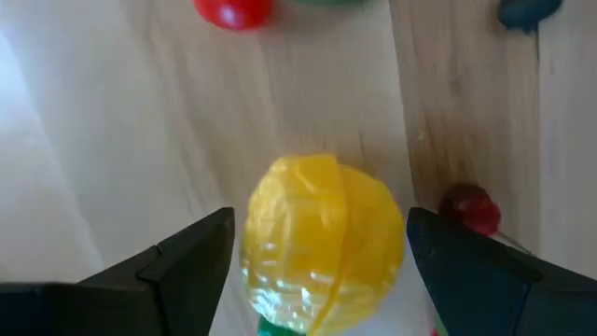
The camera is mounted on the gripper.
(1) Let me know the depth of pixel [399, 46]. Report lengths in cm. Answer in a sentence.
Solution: Looking through the camera, pixel [399, 46] is about 9.8 centimeters away.
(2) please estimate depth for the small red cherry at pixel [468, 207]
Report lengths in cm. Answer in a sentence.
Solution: From where the picture was taken, the small red cherry at pixel [468, 207] is about 9.7 centimeters away.
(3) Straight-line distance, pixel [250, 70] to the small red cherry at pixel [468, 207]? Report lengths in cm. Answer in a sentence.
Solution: The estimated distance from the small red cherry at pixel [468, 207] to pixel [250, 70] is 8.6 centimeters.
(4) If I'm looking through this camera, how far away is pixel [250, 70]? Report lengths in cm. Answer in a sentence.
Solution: The distance from the camera to pixel [250, 70] is 10.5 centimeters.
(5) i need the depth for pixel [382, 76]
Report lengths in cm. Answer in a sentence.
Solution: The distance from the camera to pixel [382, 76] is 10.1 centimeters.
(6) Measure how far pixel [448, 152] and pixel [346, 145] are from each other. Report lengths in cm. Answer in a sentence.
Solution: Pixel [448, 152] and pixel [346, 145] sit about 3.6 centimeters from each other.
